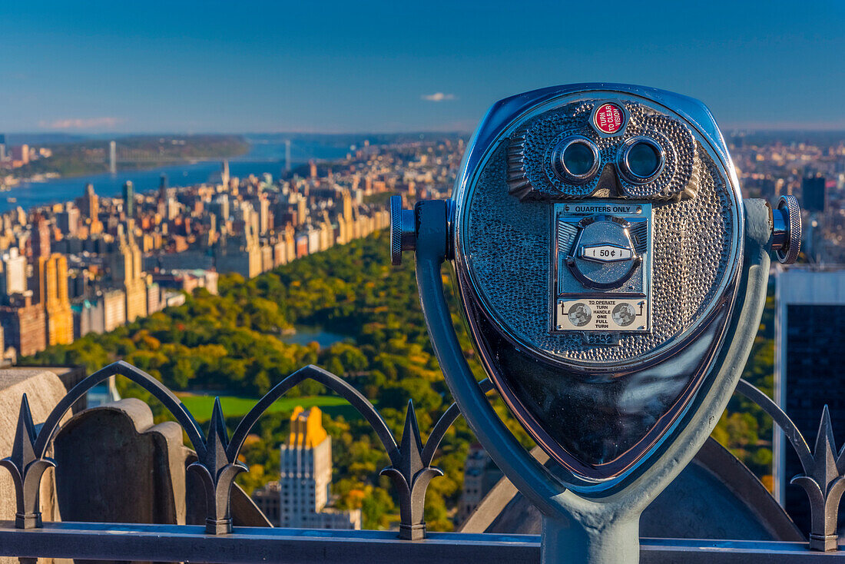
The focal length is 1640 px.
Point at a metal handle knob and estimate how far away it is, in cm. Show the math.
Location: (787, 230)
Endpoints: (786, 263), (787, 195)
Size in the image = √((787 − 786)² + (263 − 195)²) = 68 px
Physical size ≈ 10.0 cm
Distance from the camera = focal length × physical size / size in the image = 1640 × 10.0 / 68 = 241.2 cm
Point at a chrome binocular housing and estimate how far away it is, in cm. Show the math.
Location: (598, 263)
Endpoints: (598, 84), (601, 486)
Size in the image = √((601 − 598)² + (486 − 84)²) = 402 px
Physical size ≈ 57.1 cm
Distance from the camera = focal length × physical size / size in the image = 1640 × 57.1 / 402 = 232.9 cm
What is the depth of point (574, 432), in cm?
234.6
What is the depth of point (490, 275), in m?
2.321
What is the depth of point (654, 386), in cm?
234.1
